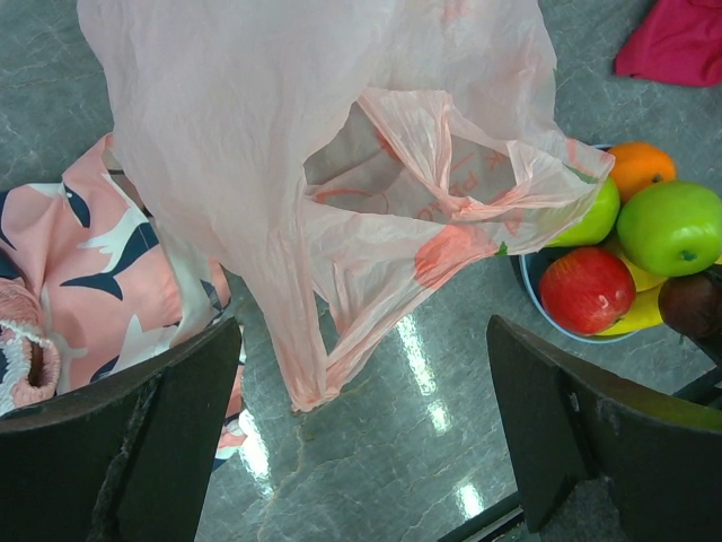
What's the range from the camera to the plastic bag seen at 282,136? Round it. Roughly 18 cm
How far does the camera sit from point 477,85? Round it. Roughly 38 cm
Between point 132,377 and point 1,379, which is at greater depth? Point 1,379
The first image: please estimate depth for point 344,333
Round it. Roughly 27 cm
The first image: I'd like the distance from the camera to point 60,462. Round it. Roughly 6 cm
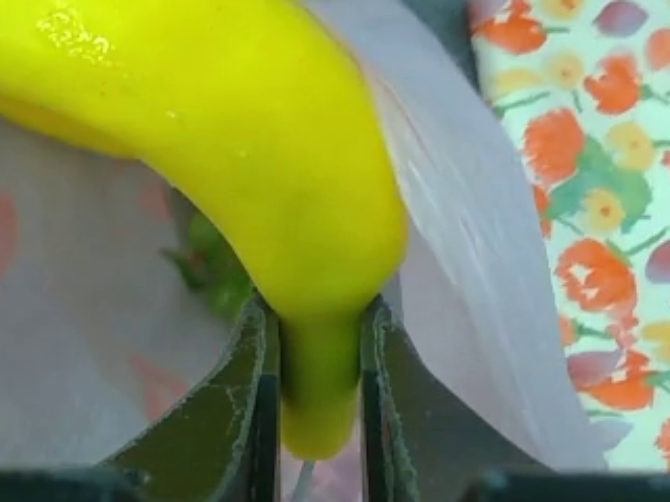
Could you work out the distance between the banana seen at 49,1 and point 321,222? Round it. Roughly 5 cm
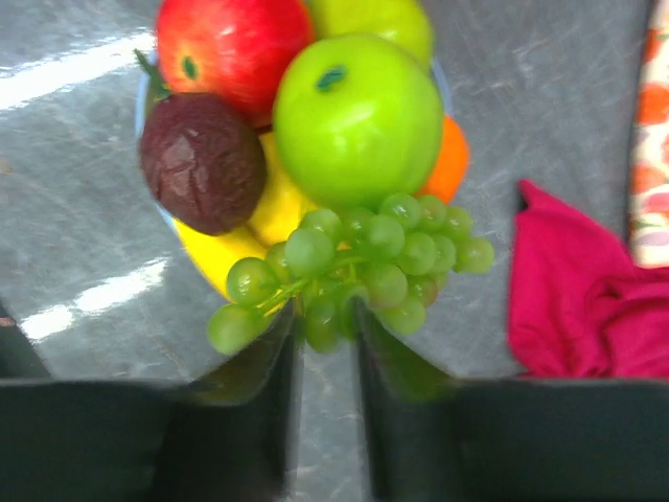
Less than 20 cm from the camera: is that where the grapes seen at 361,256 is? Yes
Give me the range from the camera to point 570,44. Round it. Roughly 33 cm
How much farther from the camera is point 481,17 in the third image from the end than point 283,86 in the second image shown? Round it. 26 cm
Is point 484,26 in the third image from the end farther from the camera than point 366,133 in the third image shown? Yes
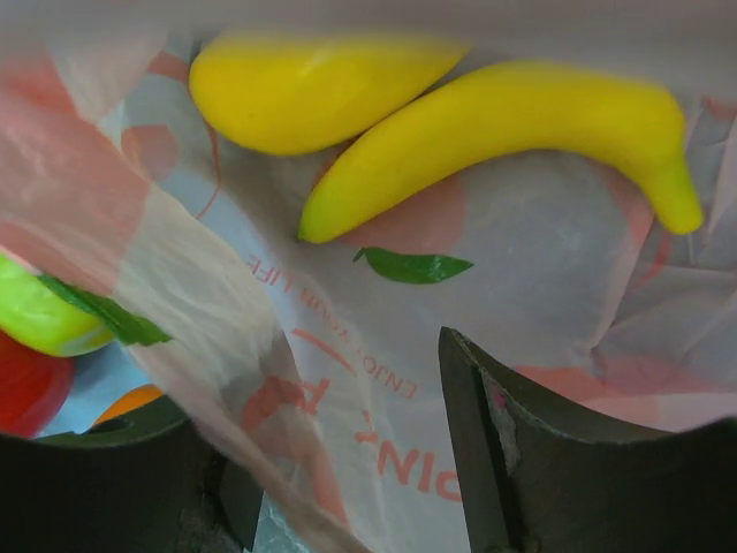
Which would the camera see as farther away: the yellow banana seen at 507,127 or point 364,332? Point 364,332
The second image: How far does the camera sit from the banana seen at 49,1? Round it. Roughly 11 cm
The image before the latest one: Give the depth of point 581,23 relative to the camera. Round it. Roughly 33 cm
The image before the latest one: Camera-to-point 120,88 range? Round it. Roughly 24 cm
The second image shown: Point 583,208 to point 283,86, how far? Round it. Roughly 33 cm
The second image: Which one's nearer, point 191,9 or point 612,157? Point 191,9
